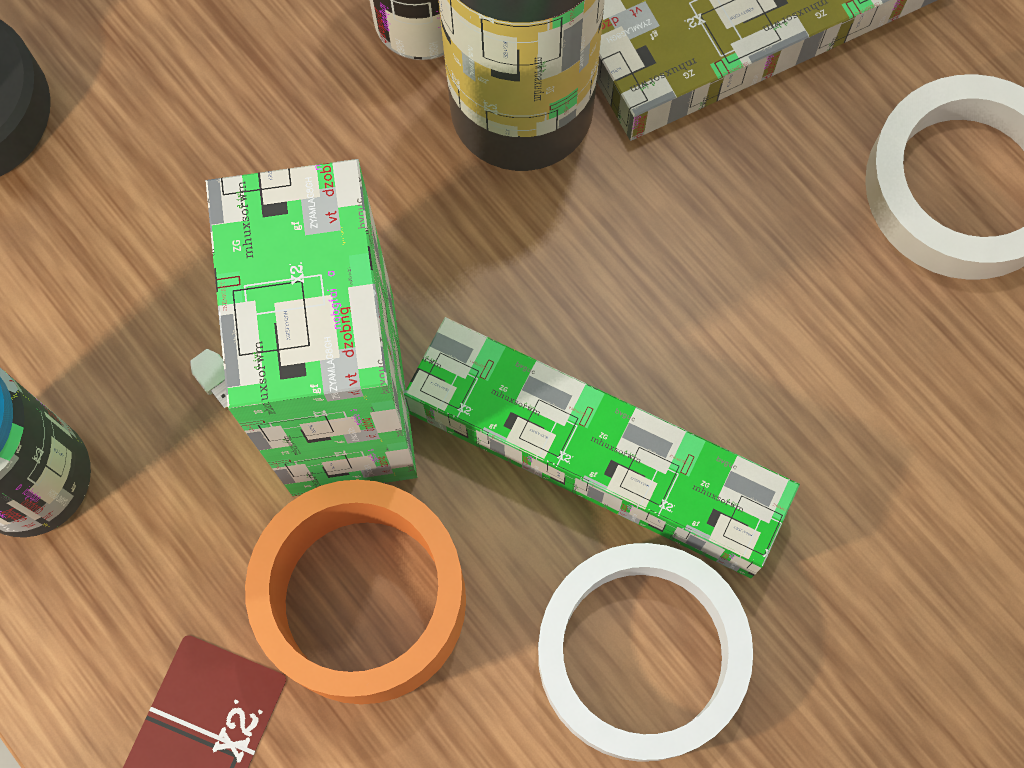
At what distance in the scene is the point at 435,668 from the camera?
0.68 metres

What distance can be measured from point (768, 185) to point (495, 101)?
159mm

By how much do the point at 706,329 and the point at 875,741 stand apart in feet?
0.70

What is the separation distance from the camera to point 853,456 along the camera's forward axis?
2.369ft

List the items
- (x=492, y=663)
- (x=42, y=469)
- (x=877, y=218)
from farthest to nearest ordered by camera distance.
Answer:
(x=877, y=218), (x=492, y=663), (x=42, y=469)

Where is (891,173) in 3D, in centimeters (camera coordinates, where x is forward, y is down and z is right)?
(73.8, -10.6, 19.1)

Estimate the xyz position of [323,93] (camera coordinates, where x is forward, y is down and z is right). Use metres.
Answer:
(0.780, -0.154, -0.100)

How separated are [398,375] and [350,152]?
15.6 centimetres

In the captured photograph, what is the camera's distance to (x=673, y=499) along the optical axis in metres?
0.68

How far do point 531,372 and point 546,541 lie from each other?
84 millimetres

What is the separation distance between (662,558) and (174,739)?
0.798 ft

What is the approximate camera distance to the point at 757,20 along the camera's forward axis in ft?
2.48

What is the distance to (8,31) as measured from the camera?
0.75 metres

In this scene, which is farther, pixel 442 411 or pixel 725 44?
pixel 725 44

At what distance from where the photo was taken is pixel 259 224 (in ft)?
1.91

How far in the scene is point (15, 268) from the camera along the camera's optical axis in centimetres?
75.3

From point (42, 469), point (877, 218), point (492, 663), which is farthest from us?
point (877, 218)

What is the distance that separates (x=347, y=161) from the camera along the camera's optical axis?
589 millimetres

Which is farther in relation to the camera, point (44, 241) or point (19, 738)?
point (44, 241)

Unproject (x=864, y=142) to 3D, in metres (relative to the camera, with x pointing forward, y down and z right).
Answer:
(0.769, -0.127, 0.185)

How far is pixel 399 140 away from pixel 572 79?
0.12 meters

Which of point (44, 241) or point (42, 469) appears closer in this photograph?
point (42, 469)

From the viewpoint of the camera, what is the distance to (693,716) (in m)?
0.69
